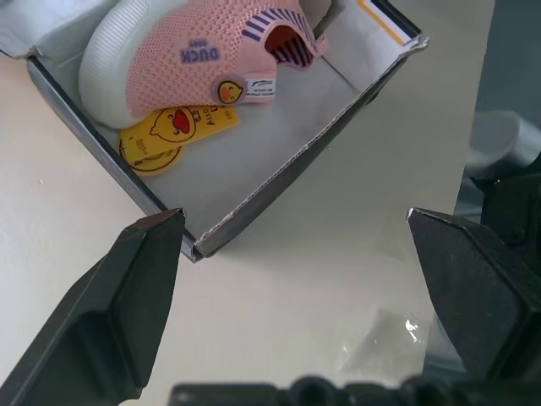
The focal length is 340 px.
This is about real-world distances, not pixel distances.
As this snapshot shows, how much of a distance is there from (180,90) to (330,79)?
12.3cm

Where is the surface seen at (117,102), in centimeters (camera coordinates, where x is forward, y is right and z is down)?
(19.3, -9.0, -5.9)

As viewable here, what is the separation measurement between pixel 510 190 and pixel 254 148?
321 millimetres

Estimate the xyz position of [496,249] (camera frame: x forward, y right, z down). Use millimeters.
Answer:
(73, 50, 10)

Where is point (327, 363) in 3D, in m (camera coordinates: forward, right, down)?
(0.217, 0.037, 0.105)

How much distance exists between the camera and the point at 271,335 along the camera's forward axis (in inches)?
8.56

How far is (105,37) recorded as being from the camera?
0.584ft

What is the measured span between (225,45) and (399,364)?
0.232m

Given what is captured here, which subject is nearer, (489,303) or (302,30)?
(489,303)

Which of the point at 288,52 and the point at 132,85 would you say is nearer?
the point at 132,85

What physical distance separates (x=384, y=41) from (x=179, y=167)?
0.531 feet

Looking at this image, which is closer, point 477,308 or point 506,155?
point 477,308

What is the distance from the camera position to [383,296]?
0.232 m

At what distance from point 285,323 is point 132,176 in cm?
13.3

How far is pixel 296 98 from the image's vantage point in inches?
9.97

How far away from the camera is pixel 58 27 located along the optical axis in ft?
0.577

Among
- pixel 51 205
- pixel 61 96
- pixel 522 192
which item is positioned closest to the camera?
pixel 61 96

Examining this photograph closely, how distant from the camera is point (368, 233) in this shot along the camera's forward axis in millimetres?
243

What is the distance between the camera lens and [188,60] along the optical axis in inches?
7.49

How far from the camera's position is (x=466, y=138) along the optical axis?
0.277m

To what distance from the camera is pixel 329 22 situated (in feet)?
0.771

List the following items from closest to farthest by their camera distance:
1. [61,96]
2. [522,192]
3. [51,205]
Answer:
[61,96], [51,205], [522,192]

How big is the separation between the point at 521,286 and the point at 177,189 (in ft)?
0.639
